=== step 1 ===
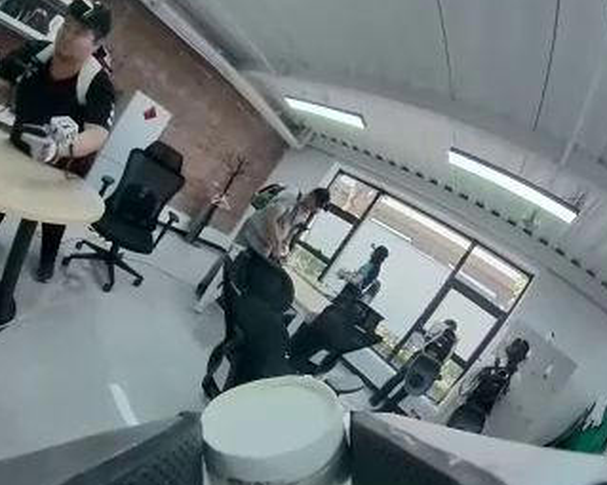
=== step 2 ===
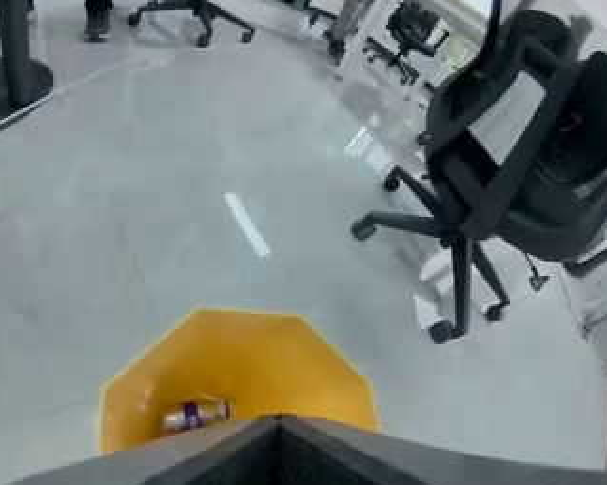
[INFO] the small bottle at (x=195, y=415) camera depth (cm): 35
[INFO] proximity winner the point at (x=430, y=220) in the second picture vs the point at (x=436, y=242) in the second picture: point at (x=430, y=220) in the second picture
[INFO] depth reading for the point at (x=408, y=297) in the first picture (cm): 417
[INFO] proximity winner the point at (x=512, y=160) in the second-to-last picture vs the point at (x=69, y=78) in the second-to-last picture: point at (x=69, y=78) in the second-to-last picture
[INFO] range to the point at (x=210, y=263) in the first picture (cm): 433
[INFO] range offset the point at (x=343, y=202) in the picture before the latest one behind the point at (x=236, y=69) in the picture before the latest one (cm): 118
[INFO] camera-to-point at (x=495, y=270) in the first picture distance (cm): 379
